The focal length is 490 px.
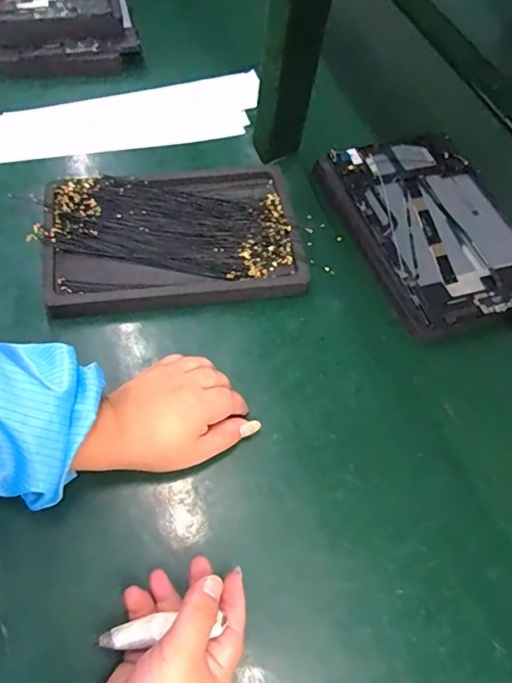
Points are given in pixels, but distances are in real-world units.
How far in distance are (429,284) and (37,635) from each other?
17.19 inches

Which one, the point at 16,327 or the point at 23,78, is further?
the point at 23,78

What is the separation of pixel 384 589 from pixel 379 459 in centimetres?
9.6

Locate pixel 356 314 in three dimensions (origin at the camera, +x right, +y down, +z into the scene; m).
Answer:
(0.095, -0.025, 0.477)

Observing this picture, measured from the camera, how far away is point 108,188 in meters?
0.50

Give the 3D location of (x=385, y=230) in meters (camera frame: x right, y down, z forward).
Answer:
(0.130, -0.112, 0.514)

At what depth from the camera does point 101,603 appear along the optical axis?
33.9 centimetres

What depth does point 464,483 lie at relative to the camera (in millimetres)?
413

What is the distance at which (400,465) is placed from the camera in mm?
411

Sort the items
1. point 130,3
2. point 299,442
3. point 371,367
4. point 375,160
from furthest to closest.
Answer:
point 130,3
point 375,160
point 371,367
point 299,442

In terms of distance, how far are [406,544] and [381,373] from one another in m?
0.14

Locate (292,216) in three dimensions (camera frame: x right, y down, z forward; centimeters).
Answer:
(3.6, -12.5, 50.4)

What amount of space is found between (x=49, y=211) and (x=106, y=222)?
5.7cm

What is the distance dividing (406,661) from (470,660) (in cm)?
4.6

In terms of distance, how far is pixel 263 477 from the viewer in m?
0.39

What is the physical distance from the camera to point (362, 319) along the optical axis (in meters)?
0.48

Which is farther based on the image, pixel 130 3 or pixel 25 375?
pixel 130 3

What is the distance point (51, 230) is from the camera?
46.4 cm

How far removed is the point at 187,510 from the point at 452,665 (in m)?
0.21

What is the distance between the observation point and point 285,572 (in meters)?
0.36

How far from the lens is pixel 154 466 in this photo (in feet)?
1.20

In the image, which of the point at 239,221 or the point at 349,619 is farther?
the point at 239,221

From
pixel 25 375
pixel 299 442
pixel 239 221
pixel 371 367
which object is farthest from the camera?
pixel 239 221
